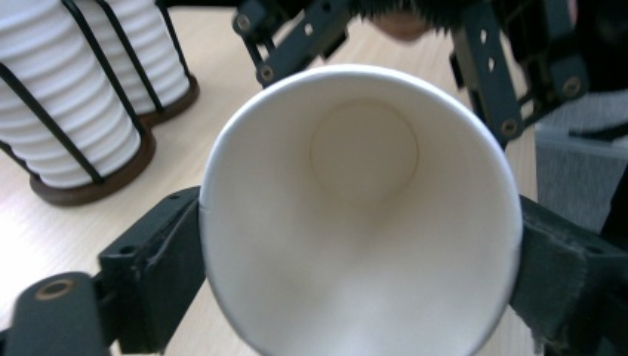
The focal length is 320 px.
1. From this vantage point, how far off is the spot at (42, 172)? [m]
0.243
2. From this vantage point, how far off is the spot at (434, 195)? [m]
0.102
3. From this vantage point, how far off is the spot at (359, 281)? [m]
0.106
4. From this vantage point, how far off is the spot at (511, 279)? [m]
0.073
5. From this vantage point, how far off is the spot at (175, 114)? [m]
0.325
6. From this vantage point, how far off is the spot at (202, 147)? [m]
0.291
